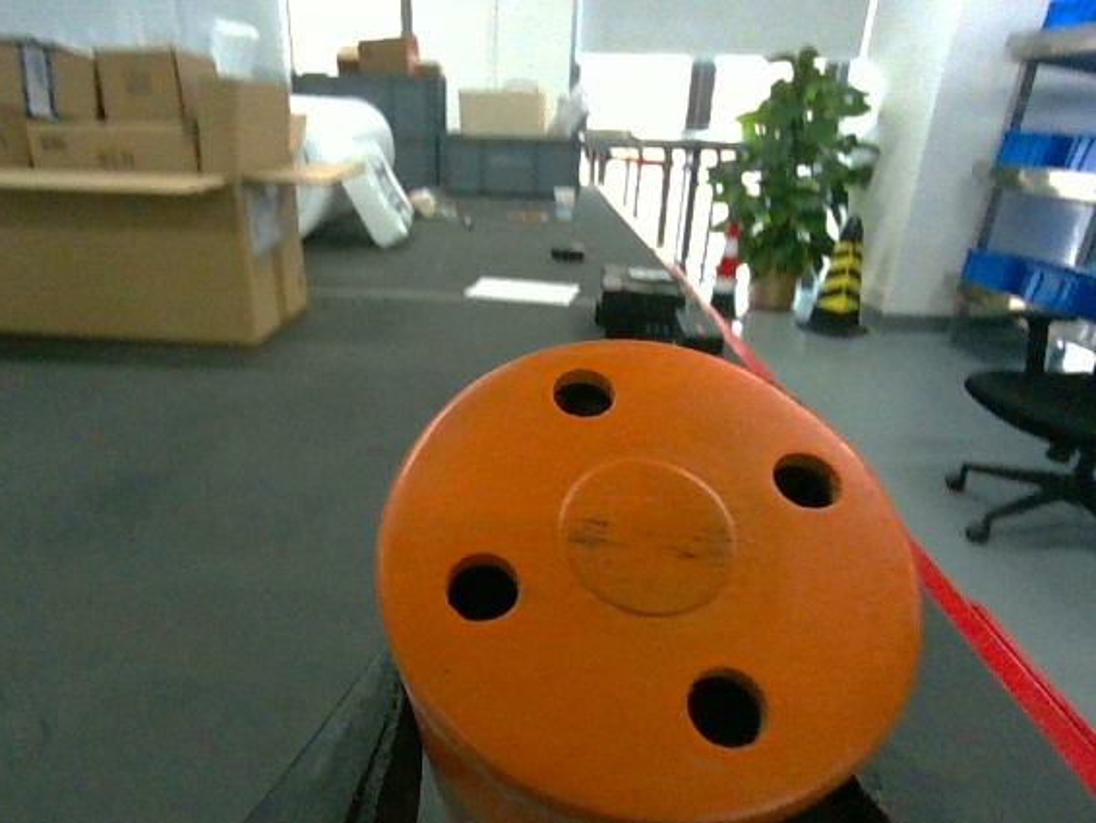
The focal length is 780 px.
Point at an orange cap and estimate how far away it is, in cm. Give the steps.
Position in the image: (651, 620)
Edges: (407, 685), (899, 521)
Apparent size = sqrt((899 - 407)**2 + (685 - 521)**2) = 519 px
Actual size ~ 4.6 cm
Distance from the camera = focal length * actual size / apparent size = 780 * 4.6 / 519 = 6.9 cm
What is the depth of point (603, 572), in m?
0.065
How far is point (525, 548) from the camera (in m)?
0.066
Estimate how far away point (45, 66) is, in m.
1.092
